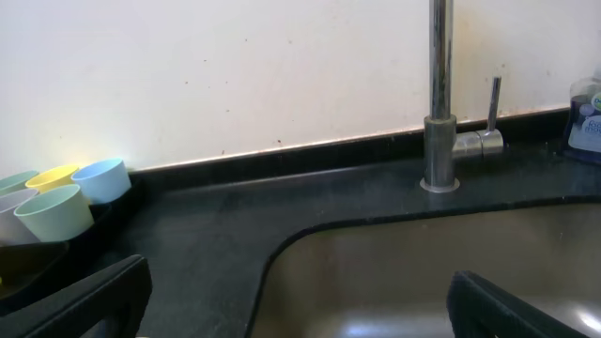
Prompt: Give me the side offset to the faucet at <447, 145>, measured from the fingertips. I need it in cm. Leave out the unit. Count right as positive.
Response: 17.8

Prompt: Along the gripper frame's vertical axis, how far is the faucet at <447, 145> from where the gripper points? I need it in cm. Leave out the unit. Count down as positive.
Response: 7.5

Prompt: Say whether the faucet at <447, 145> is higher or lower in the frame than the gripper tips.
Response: Higher

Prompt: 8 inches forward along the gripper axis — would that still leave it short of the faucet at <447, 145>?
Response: Yes

